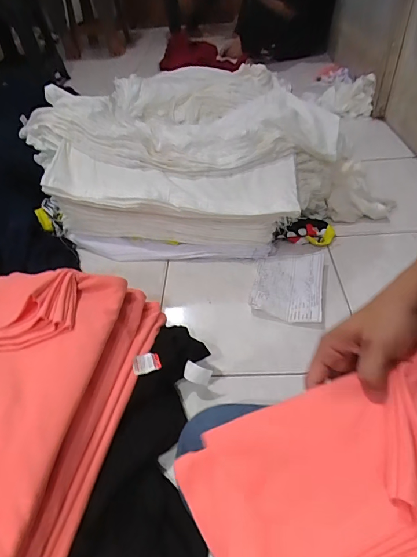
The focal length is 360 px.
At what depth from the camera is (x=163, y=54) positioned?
72.56 inches

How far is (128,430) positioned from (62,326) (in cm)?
18.9

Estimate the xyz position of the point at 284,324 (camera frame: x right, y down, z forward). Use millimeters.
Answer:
(152, 93, 730)

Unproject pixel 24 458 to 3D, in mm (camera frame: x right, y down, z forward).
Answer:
(-231, 225, 453)

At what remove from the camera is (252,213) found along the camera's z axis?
0.78 meters

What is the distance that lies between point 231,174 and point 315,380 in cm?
57.0

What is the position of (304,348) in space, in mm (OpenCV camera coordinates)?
(182, 134, 689)

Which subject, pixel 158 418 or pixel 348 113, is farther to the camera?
pixel 348 113

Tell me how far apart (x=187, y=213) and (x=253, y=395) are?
406mm

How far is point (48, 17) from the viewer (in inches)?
76.68

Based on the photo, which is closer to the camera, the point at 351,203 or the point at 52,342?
the point at 52,342

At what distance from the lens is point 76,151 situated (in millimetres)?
845

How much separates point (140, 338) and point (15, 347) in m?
0.19

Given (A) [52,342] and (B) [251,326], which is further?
(B) [251,326]

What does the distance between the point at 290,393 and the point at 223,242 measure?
0.39 m

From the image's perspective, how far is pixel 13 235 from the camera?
85.0cm

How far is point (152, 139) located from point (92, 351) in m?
0.50

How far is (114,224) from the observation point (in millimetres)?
888

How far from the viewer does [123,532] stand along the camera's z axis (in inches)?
19.11

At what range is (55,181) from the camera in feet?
2.64

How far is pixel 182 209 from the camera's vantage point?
0.79 m

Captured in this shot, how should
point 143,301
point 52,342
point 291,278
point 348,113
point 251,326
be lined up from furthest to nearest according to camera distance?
point 348,113 → point 291,278 → point 251,326 → point 143,301 → point 52,342

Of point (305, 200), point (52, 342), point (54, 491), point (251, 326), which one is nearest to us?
point (54, 491)
